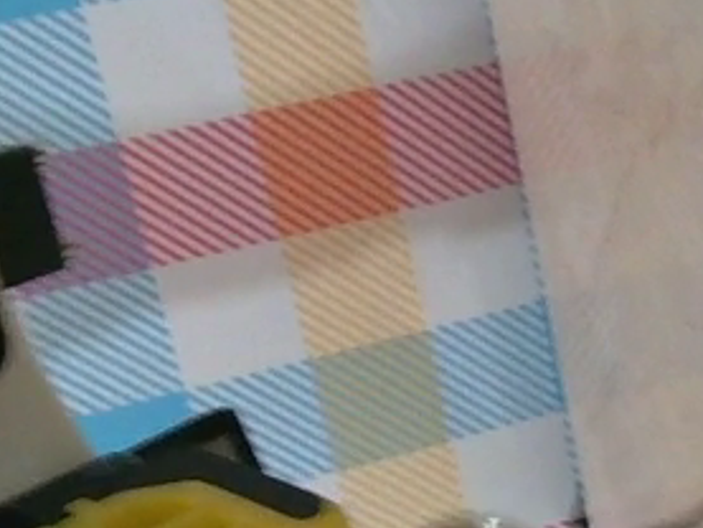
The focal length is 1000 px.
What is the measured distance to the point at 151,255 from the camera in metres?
0.687

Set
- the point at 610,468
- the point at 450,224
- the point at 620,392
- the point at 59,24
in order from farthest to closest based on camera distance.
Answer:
1. the point at 450,224
2. the point at 59,24
3. the point at 610,468
4. the point at 620,392

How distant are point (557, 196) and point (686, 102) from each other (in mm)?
201

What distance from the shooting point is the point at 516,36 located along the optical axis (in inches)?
23.01

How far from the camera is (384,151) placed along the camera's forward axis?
694mm

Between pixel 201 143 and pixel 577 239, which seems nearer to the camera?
pixel 577 239

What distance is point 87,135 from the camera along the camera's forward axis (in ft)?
2.208

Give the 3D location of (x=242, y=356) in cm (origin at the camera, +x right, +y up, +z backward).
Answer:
(-7.4, -6.5, -70.3)

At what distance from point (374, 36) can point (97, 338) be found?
0.908 feet

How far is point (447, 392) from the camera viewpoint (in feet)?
2.373

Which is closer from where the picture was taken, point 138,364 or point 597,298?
point 597,298

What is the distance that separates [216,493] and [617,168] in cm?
36.8

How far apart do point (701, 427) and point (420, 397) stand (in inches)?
11.90

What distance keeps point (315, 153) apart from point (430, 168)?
8.0cm

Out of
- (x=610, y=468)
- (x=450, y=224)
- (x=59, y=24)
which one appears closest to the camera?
(x=610, y=468)

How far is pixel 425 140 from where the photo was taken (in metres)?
0.697

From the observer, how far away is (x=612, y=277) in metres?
0.515

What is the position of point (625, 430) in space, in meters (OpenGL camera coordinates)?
(0.155, -0.094, -0.550)

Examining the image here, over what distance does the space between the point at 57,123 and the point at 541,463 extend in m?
0.417

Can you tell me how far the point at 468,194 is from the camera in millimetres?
705

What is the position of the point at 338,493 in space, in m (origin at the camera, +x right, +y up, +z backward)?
(-0.008, -0.167, -0.725)

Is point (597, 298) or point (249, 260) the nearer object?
point (597, 298)

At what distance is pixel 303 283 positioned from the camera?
700 millimetres
